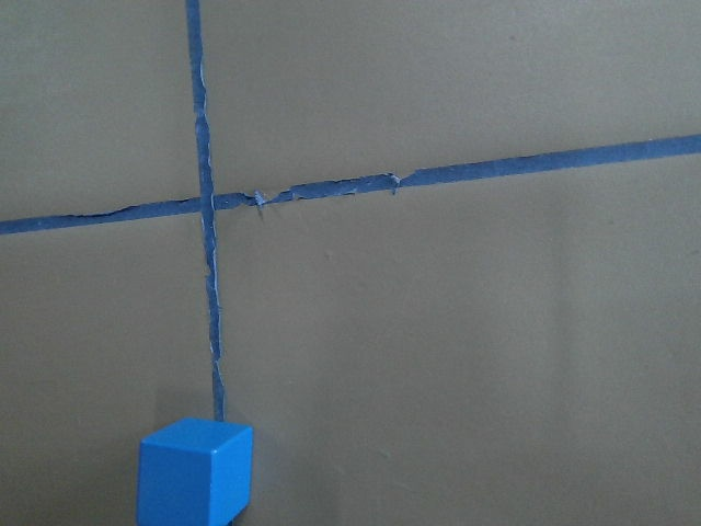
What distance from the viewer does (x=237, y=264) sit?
0.33m

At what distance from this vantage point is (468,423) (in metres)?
0.30

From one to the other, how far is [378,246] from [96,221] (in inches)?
7.95

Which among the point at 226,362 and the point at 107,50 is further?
the point at 107,50

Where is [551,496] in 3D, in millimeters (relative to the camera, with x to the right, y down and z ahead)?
(113, 133, 285)

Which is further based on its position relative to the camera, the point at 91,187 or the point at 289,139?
the point at 91,187

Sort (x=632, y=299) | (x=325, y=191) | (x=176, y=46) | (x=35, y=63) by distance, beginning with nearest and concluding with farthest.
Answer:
(x=632, y=299) → (x=325, y=191) → (x=176, y=46) → (x=35, y=63)

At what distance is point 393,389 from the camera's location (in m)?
0.31

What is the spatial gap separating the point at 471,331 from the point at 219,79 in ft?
0.76

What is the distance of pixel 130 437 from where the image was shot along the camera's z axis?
1.139ft

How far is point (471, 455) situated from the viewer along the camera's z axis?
29.6cm

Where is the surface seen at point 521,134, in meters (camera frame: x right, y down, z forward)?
(0.098, -0.074, 0.293)

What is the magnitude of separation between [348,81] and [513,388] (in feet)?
0.69

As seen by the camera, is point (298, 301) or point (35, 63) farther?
point (35, 63)

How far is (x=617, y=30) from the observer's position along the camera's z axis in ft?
0.93

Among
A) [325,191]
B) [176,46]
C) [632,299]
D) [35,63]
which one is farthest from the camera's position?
[35,63]

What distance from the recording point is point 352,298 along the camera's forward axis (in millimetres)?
314

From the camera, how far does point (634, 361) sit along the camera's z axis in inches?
10.93

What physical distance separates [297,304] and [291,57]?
15.9cm

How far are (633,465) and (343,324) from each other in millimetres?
179

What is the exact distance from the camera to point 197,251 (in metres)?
0.34

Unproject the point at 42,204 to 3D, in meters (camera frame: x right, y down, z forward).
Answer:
(-0.225, -0.041, 0.367)

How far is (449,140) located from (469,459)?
0.19 m
